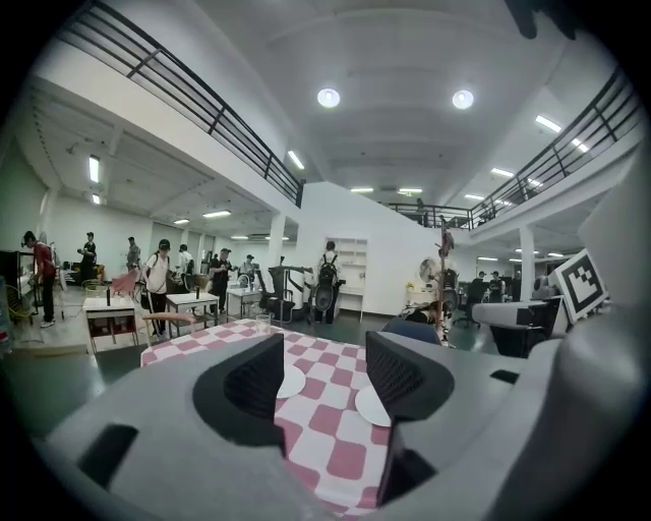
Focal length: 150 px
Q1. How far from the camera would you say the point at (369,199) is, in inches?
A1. Around 153.6 inches.

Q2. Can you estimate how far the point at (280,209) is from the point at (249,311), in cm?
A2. About 248.5 centimeters, straight-line.

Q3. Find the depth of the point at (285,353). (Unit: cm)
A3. It's 53.6 centimeters away.

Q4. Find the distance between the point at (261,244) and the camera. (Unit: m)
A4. Estimated at 5.895 meters.

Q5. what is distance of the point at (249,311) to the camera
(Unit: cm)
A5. Roughly 314.2 centimeters.

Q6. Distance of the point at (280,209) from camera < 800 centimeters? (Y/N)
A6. Y

